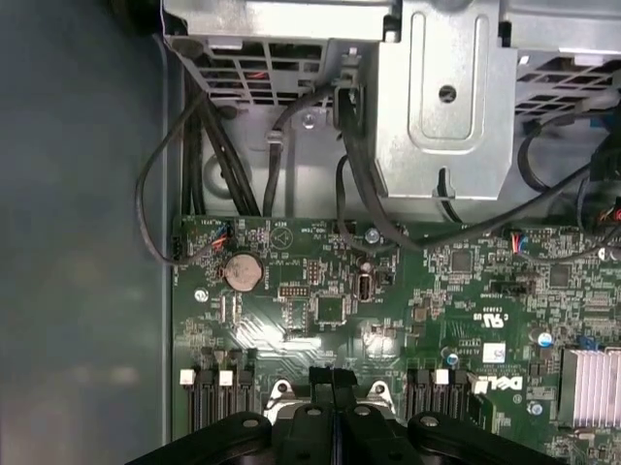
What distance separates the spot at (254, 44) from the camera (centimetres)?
The estimated depth of the spot at (254, 44) from the camera is 13.7 centimetres.
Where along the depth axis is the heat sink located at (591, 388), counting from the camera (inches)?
The distance from the camera to the heat sink located at (591, 388) is 8.5 inches.
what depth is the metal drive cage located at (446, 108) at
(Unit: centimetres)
The depth of the metal drive cage located at (446, 108) is 13.1 centimetres.
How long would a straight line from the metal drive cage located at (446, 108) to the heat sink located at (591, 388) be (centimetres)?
From the metal drive cage located at (446, 108) to the heat sink located at (591, 388) it is 19.3 centimetres.
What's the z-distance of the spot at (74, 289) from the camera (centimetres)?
The spot at (74, 289) has a depth from the camera of 12.5 centimetres.
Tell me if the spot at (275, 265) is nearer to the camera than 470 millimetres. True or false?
true
